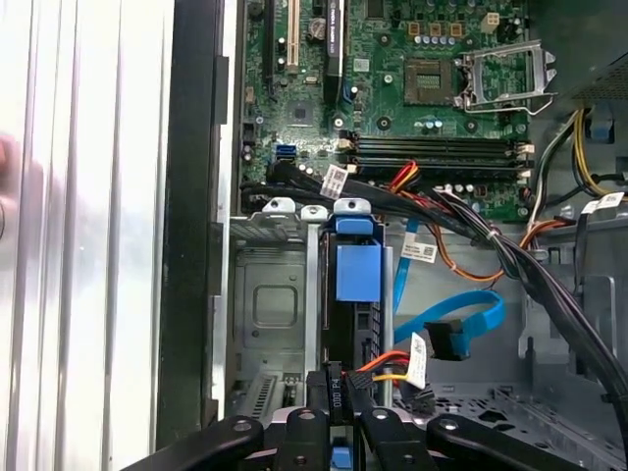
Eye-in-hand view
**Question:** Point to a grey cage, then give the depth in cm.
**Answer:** (267, 306), 33.2 cm

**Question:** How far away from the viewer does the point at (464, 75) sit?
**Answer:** 33.4 cm

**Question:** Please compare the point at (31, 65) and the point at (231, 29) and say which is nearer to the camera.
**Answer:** The point at (231, 29)

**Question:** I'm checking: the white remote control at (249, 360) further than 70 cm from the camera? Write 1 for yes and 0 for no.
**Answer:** Not in view

